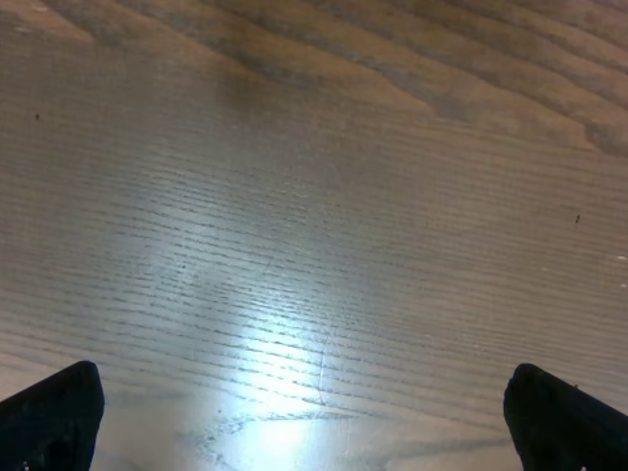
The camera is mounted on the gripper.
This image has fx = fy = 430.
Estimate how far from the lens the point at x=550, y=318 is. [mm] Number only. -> 256
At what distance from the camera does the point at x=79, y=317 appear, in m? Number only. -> 0.229
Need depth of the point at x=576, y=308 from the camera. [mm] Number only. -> 256
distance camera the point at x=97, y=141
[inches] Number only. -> 8.0
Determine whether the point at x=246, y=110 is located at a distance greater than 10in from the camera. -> no
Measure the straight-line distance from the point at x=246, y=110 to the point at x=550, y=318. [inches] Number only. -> 8.3
